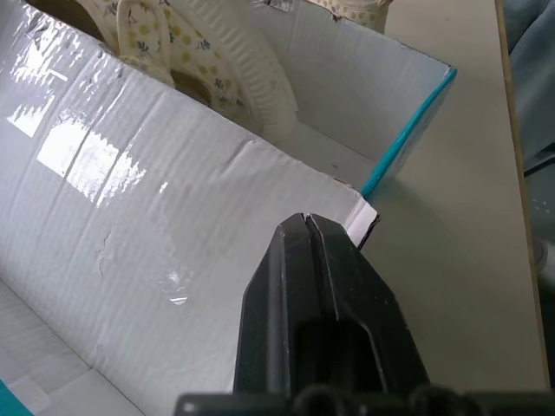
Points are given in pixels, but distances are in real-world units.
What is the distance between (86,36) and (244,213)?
119 mm

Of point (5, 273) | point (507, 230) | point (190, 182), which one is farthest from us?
point (507, 230)

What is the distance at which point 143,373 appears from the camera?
0.464 ft

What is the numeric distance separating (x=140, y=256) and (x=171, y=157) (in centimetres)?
4.3

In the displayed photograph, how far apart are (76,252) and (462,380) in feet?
0.657

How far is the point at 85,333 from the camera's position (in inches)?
5.97

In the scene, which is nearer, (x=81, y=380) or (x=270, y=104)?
(x=81, y=380)

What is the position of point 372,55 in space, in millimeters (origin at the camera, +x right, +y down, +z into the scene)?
(60, -99, 215)

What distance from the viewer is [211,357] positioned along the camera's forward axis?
5.08 inches

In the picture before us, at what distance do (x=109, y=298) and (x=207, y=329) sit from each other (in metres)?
0.049

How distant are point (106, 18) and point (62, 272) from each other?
0.403 feet

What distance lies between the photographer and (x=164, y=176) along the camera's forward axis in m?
0.137

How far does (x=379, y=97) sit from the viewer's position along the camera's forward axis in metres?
0.230

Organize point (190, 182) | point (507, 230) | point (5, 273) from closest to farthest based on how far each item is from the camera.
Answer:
point (190, 182) → point (5, 273) → point (507, 230)

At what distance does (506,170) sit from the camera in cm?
28.1

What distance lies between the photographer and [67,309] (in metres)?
0.155

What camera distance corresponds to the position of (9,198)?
0.163 metres

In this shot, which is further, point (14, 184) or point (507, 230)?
point (507, 230)

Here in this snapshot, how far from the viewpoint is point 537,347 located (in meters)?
0.190

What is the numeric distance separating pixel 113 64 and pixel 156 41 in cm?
2.2

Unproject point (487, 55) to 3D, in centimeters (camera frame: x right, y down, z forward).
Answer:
(25.5, -19.1, 40.9)

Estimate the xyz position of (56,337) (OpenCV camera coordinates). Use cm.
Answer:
(-10.3, 5.9, 15.7)
